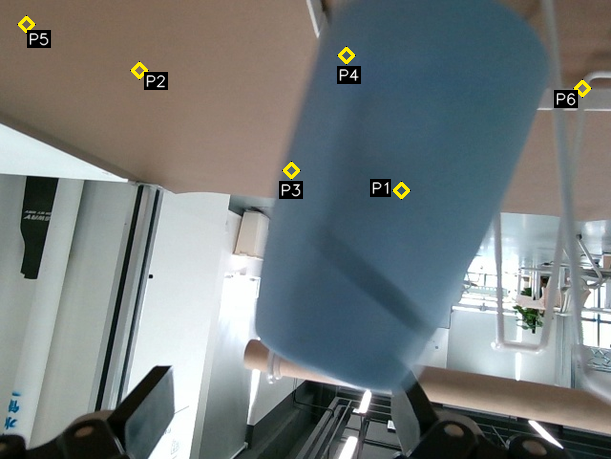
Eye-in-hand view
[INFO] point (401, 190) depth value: 94 mm.
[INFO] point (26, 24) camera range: 217 mm.
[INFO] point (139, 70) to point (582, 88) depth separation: 47 mm.
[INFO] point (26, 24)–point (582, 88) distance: 323 mm.
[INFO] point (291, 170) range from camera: 109 mm.
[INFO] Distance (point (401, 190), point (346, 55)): 39 mm.
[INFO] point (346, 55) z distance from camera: 99 mm.
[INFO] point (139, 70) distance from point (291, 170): 204 mm.
